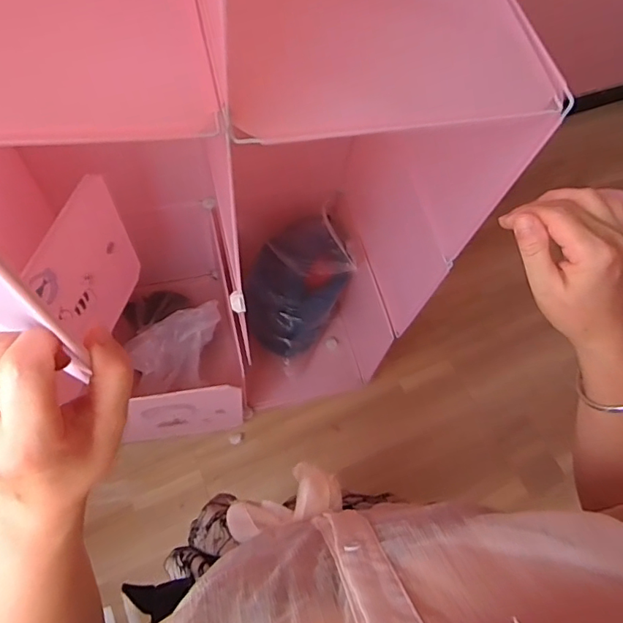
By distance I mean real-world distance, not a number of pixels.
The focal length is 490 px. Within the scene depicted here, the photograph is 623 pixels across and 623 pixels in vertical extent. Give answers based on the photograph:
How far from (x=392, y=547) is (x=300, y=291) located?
1067 mm

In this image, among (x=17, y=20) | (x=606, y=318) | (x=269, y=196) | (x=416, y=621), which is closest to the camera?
(x=416, y=621)

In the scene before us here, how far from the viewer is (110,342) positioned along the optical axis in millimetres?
231

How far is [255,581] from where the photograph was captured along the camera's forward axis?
0.892 feet

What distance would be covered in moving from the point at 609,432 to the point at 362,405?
1.168 meters

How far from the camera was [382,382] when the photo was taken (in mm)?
1517

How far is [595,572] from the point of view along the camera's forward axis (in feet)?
0.812

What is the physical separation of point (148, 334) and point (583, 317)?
107.4 centimetres

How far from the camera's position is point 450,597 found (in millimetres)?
243

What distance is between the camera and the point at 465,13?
563 millimetres

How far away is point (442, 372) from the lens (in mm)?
1488

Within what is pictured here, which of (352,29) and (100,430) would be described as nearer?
(100,430)

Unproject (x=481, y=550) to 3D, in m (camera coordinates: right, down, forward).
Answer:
(0.093, 0.132, 0.268)

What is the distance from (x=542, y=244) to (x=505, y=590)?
212 mm

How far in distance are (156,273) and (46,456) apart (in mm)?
1268

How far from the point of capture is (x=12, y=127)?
1.910 ft

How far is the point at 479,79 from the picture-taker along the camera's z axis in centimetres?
56.2

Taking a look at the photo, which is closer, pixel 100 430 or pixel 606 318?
pixel 100 430

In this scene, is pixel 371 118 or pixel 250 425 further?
pixel 250 425

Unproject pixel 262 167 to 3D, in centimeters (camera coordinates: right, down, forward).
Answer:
(-12.9, -38.4, 130.2)

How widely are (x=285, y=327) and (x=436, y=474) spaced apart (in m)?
0.671

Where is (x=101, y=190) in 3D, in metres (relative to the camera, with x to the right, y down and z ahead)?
(-0.370, -0.213, 0.861)

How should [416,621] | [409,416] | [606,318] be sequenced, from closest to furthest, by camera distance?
[416,621] < [606,318] < [409,416]
